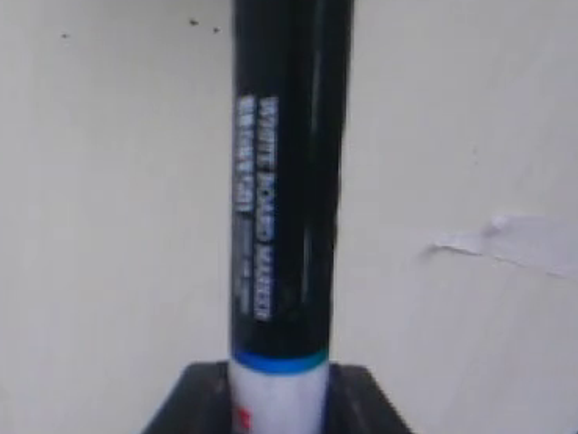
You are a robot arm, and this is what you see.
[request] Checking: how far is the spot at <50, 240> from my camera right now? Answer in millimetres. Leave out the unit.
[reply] 248
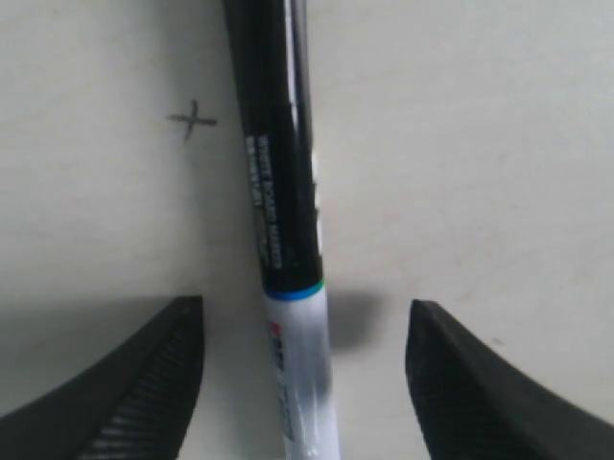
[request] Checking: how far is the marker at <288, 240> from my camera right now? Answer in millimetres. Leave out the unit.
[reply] 102
